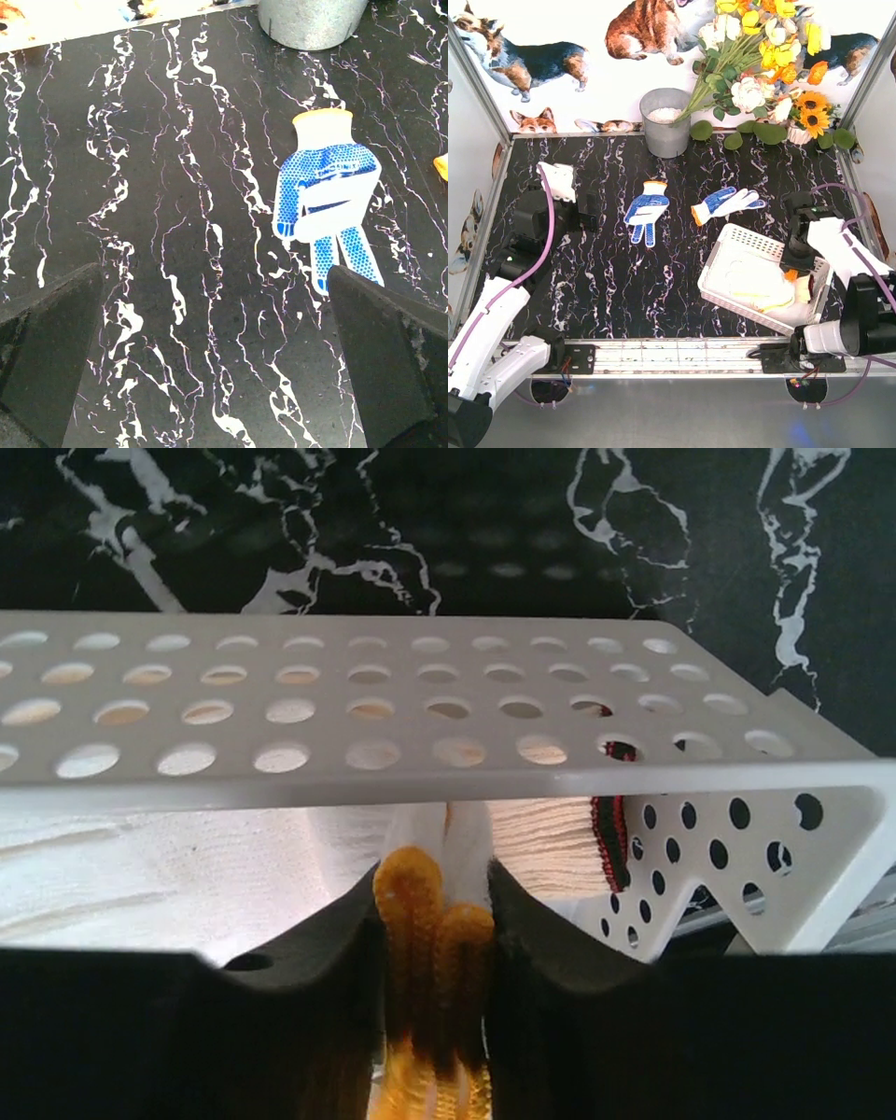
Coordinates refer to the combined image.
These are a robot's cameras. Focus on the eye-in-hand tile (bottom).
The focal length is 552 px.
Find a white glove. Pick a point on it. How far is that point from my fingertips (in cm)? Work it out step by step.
Where the fingertips would meet: at (440, 862), depth ≈ 14.9 cm
White glove: at (435, 939), depth ≈ 9.2 cm
Forward = object depth - fingertip depth = 9.2 - 14.9 = -5.7 cm
Right of the fingertips ≈ 0.0 cm
Down from the fingertips ≈ 0.5 cm
Total distance = sqrt(forward^2 + right^2 + down^2) = sqrt((-5.7)^2 + 0.0^2 + 0.5^2) = 5.7 cm
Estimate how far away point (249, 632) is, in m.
0.130
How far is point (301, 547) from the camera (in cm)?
13.6
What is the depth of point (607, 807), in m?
0.190
